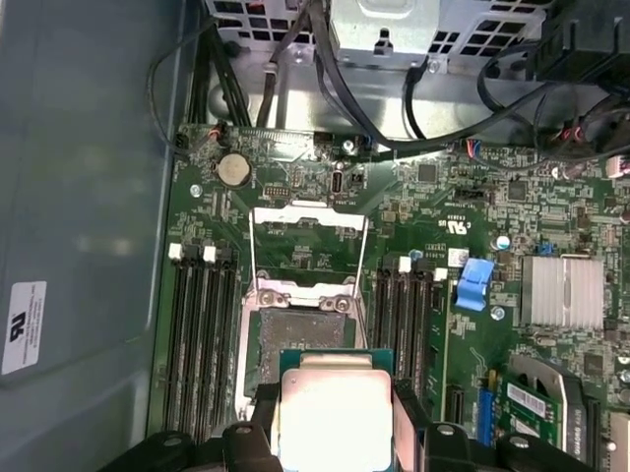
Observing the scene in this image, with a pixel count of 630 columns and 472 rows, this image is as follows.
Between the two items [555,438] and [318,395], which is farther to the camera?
[555,438]

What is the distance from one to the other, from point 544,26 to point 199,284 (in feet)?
0.793

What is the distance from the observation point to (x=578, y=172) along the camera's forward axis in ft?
0.808

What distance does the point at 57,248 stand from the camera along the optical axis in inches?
5.77

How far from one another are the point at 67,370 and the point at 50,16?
13.3 cm

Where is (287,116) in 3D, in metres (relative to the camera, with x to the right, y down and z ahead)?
(-0.017, -0.085, 0.268)

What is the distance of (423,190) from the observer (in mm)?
248

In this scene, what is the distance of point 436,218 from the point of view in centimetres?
24.7

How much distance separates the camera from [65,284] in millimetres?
153

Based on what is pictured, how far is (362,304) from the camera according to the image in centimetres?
24.1

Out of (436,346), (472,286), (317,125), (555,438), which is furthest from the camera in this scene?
(317,125)

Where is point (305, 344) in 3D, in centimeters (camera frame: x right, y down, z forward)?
(-0.4, 6.4, 23.8)

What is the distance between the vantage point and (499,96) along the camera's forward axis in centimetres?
26.8

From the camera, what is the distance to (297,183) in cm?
24.9

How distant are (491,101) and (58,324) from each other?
25.5 cm

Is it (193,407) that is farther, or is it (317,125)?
(317,125)

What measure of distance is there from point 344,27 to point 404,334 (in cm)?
17.1
